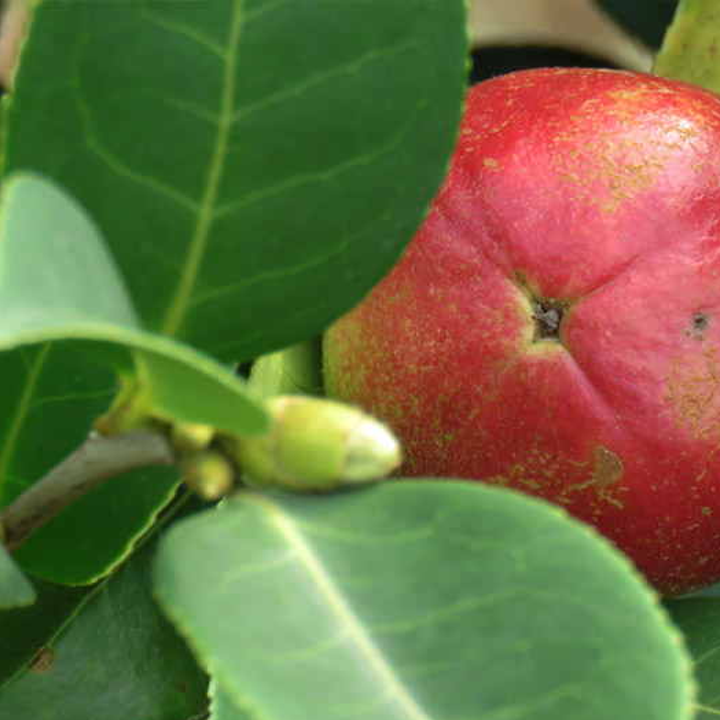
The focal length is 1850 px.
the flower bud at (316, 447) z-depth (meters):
0.168
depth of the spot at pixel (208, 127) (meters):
0.177
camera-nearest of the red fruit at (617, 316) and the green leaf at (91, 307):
green leaf
